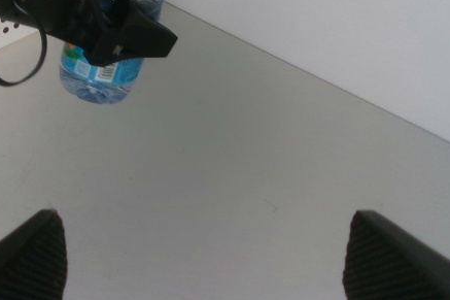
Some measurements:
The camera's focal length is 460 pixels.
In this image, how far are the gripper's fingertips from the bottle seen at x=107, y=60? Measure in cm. Straight-line range from the fingertips to the bottle seen at x=107, y=60: 22.6 centimetres.
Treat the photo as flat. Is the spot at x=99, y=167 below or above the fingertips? The spot at x=99, y=167 appears above the fingertips in the photo.
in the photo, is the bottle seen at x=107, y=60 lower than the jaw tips No.
